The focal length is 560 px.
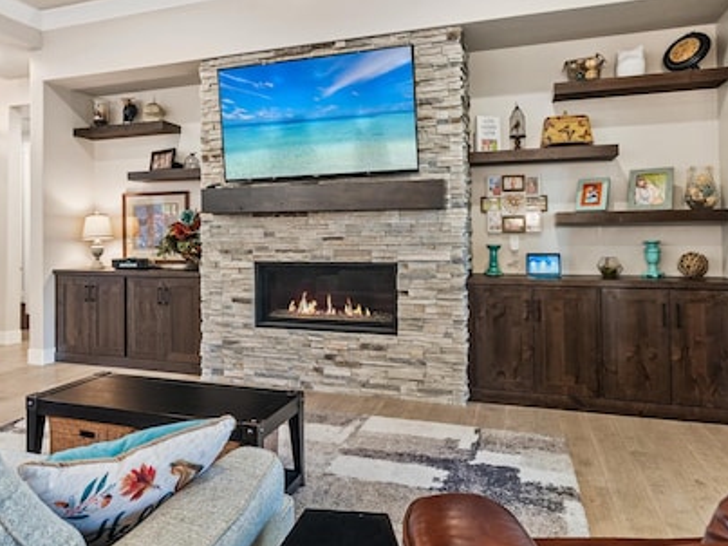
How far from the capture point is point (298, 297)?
179 inches

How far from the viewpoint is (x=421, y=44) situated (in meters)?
3.89

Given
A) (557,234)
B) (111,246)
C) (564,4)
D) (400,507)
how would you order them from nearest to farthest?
(400,507) → (564,4) → (557,234) → (111,246)

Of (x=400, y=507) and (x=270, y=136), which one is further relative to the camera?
(x=270, y=136)

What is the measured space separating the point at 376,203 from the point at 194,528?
3.18m

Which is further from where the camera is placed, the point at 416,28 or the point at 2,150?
the point at 2,150

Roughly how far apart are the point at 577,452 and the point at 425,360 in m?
1.21

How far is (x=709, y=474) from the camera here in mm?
2817

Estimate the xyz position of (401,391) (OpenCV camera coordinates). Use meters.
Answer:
(0.26, 0.84, 4.05)

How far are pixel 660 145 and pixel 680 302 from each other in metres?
1.17

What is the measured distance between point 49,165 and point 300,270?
8.62ft

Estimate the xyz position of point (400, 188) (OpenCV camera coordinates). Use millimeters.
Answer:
(242, -595, 3935)

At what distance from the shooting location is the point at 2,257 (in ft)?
19.3

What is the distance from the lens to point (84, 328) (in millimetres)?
4906

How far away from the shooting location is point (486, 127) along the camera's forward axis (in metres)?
4.21

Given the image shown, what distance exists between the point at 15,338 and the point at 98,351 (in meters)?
1.81

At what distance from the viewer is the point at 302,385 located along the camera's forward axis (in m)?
4.28

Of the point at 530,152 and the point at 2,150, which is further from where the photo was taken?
the point at 2,150

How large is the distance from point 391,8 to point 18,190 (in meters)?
4.64

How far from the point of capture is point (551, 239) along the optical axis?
4.27m

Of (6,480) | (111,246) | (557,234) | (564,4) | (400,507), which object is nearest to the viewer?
(6,480)

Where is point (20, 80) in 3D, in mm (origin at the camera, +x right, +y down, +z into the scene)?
(-3772, -2113, 5740)

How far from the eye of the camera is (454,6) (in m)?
3.78
